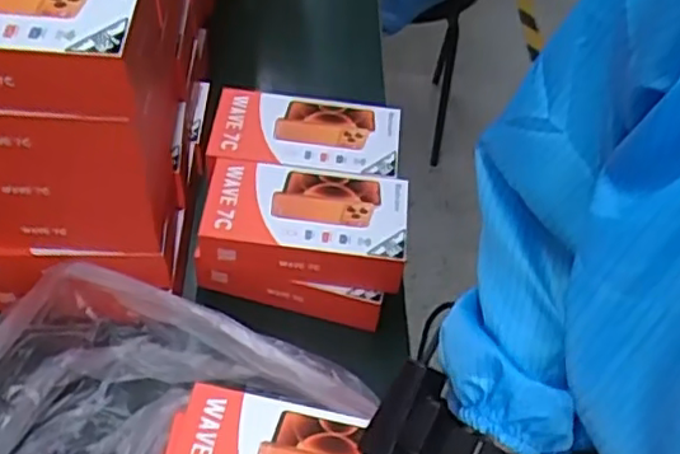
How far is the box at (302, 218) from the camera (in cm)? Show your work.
Edge pixels: (202, 209), (407, 238)
True span ≈ 19.1 cm
Span in pixels = √((407 − 202)² + (238 − 209)²) = 207 px
Focal length ≈ 730 px
Distance from the camera = focal length × true span / span in pixels = 730 × 19.1 / 207 = 67.4 cm
